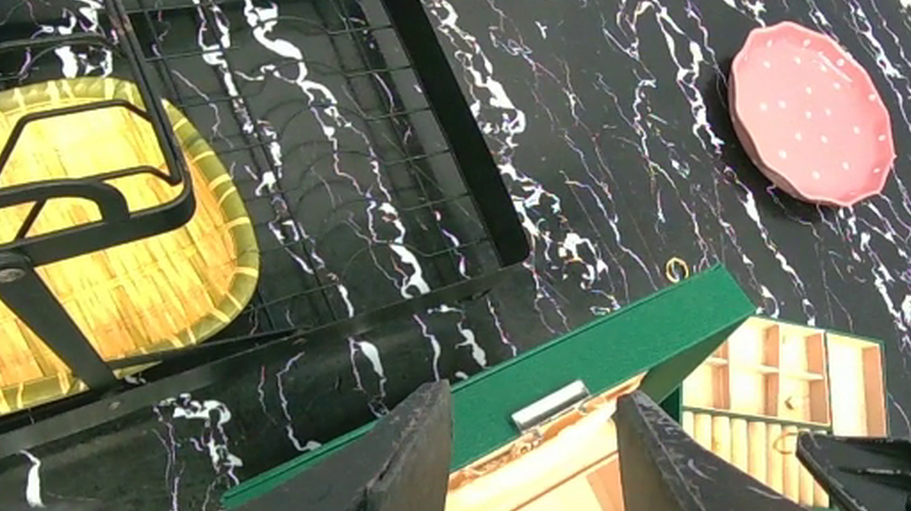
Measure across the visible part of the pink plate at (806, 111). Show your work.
Real size: about 19.4 cm
Opposite edges: (741, 49), (881, 189)
Apparent size = sqrt((881 - 741)^2 + (189 - 49)^2) = 198 px
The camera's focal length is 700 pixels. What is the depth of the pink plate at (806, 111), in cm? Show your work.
Depth = focal length * real size / apparent size = 700 * 19.4 / 198 = 68.6 cm
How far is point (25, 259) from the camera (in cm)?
19.1
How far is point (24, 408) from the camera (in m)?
0.349
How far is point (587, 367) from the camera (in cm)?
27.7
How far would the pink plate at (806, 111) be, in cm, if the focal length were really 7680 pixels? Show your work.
Depth = focal length * real size / apparent size = 7680 * 19.4 / 198 = 752.5 cm
